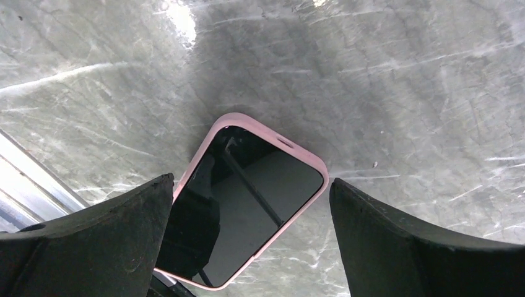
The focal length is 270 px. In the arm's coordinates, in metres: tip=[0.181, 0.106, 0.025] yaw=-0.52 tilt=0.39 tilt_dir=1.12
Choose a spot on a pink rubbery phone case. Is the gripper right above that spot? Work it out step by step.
Pink rubbery phone case: at (234, 119)
Where the gripper would land: (251, 173)
Gap right in the image ≈ -0.009 m
Gap up in the image ≈ 0.034 m
Image right, in the arm's axes = (cos(yaw), sin(yaw)) = (cos(-0.52), sin(-0.52)) = (0.868, -0.497)
Image up, in the arm's axes = (-sin(yaw), cos(yaw)) = (0.497, 0.868)
Move = gap right × image right + gap up × image up = -0.009 × (0.868, -0.497) + 0.034 × (0.497, 0.868) = (0.009, 0.034) m
New position = tip + move = (0.181, 0.106) + (0.009, 0.034) = (0.190, 0.140) m
Distance to move = √(0.009² + 0.034²) = 0.035 m
Lined up (within 0.02 m)? 0.035 ≥ 0.02, so no
